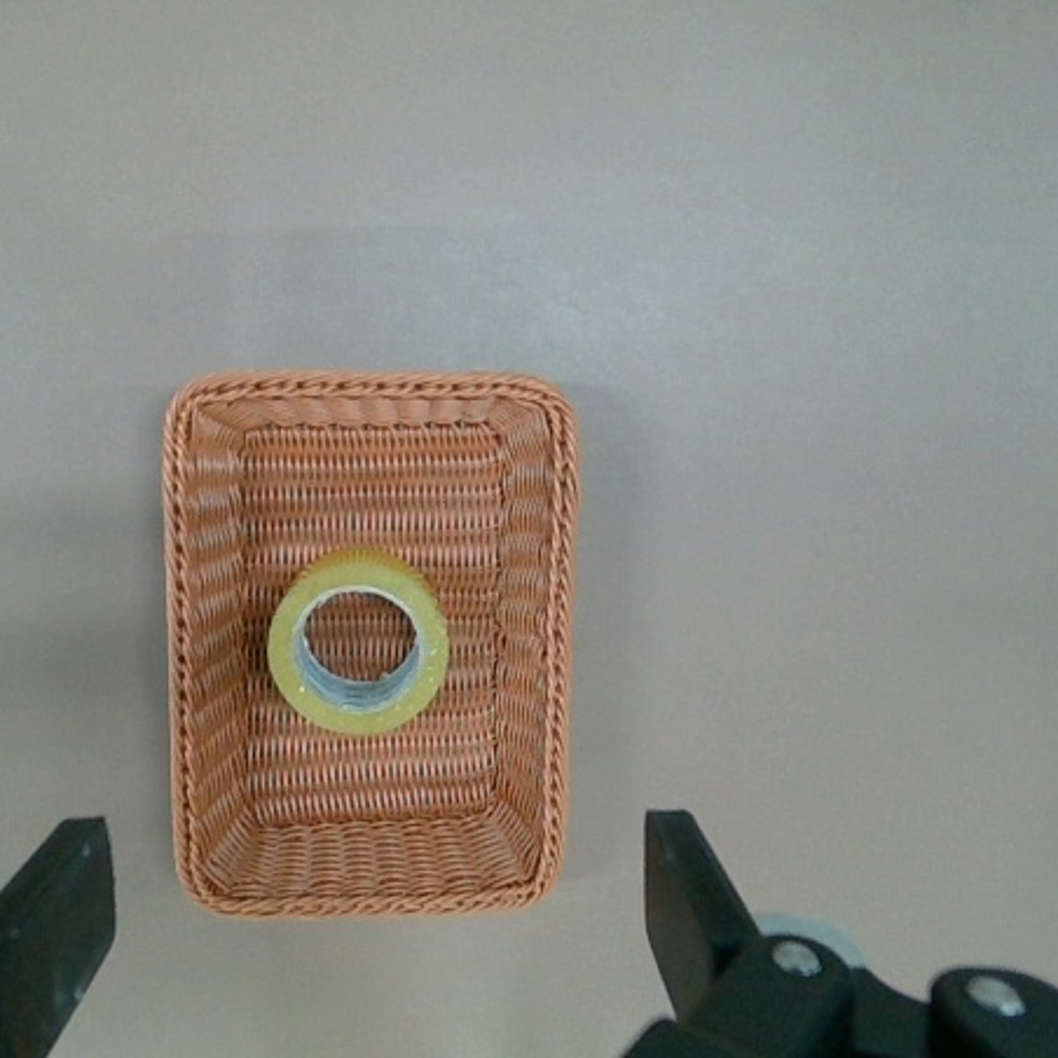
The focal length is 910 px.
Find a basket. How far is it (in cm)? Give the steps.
Pixel: (436, 813)
Edge pixels: (371, 375), (371, 911)
Span in pixels = 911 - 375 = 536 px
Physical span ≈ 33.6 cm
Depth = focal length * physical span / span in pixels = 910 * 33.6 / 536 = 57.0 cm
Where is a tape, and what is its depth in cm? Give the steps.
Pixel: (331, 701)
Edge pixels: (359, 551), (359, 733)
Span in pixels = 733 - 551 = 182 px
Physical span ≈ 11.6 cm
Depth = focal length * physical span / span in pixels = 910 * 11.6 / 182 = 58.0 cm
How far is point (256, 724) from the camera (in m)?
0.616
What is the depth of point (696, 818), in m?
0.637
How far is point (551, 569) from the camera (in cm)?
55.4
